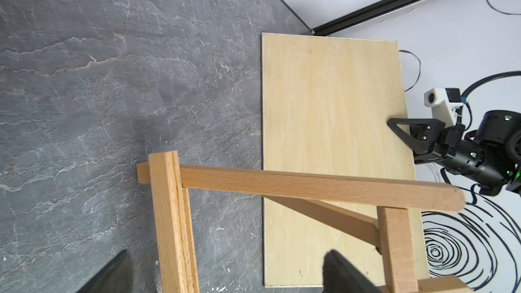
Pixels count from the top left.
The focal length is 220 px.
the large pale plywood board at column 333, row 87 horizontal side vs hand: right
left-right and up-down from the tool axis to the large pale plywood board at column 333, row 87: 21.5cm right / 4.7cm down
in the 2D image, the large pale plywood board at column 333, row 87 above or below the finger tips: above
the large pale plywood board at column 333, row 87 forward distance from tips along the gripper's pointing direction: 39.0cm
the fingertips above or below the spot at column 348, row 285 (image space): above
